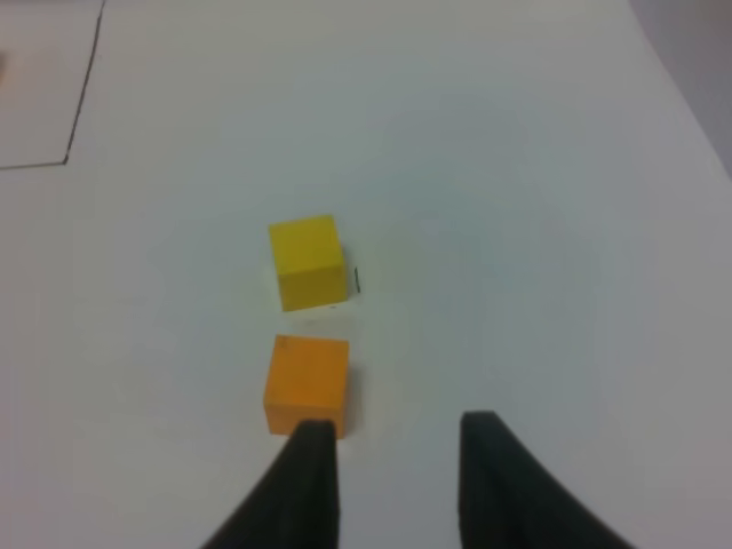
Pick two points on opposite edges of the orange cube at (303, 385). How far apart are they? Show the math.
Physical size ≈ 4.3 cm
Edge pixels: (266, 383), (348, 389)
Size in the image = √((348 - 266)² + (389 - 383)²) = 82 px
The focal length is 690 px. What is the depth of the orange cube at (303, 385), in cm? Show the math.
Distance from the camera = focal length · physical size / size in the image = 690 · 4.3 / 82 = 36.2 cm
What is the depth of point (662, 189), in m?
0.51
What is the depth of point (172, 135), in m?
0.53
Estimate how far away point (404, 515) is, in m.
0.36
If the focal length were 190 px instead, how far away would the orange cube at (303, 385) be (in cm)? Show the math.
Distance from the camera = focal length · physical size / size in the image = 190 · 4.3 / 82 = 10.0 cm
